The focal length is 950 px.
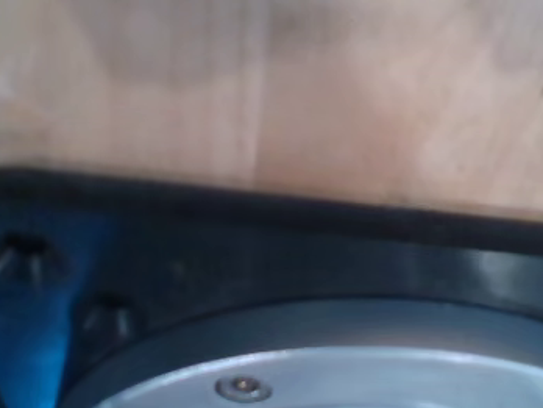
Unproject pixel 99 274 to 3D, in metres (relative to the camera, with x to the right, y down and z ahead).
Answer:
(-0.025, 0.010, 0.138)

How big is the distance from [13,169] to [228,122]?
0.032 metres

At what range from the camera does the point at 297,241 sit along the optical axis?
130mm

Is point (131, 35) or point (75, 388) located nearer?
point (131, 35)

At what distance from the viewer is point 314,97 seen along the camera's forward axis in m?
0.117

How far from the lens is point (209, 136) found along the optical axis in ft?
0.406

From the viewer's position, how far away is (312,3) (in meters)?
0.107

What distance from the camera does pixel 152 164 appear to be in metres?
0.129

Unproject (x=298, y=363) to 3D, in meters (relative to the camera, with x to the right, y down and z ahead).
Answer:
(0.004, 0.023, 0.137)

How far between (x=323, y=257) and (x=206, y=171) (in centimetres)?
2.0

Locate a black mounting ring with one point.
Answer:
[404,257]

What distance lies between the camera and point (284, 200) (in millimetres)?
132

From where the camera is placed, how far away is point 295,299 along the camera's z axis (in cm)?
13.8

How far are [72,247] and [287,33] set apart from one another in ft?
0.151

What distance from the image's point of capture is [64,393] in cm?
15.5

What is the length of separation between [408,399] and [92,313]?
49mm

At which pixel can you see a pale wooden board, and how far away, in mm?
(326, 8), 107 mm

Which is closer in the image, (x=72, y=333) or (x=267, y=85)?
(x=267, y=85)
